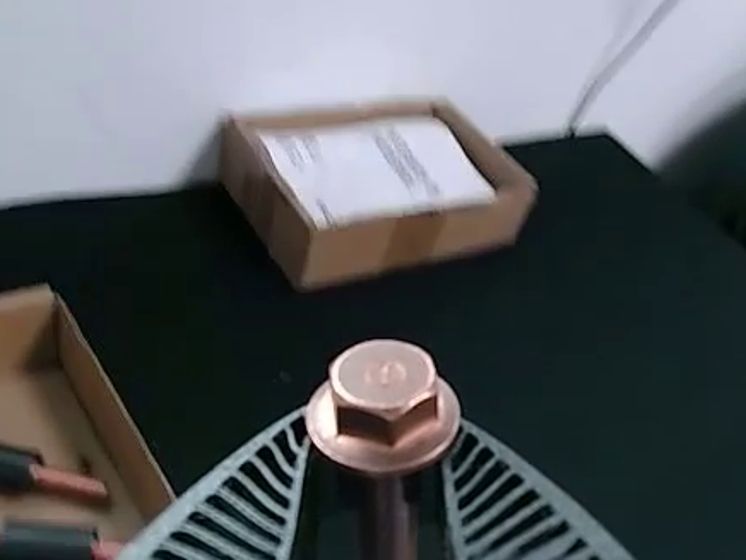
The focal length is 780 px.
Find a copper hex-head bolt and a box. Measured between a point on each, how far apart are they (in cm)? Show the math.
Copper hex-head bolt: pixel (382, 418), depth ~ 10.7 cm
Box: pixel (317, 257), depth ~ 45.8 cm
Gap in the image plane ~ 7.5 cm
Depth gap = 45.8 - 10.7 = 35.1 cm
Total distance = sqrt(gap in the image plane**2 + depth gap**2) = sqrt(7.5**2 + 35.1**2) = 35.9 cm
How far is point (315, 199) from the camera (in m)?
0.475
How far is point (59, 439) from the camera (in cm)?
34.6
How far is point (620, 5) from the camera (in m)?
0.731
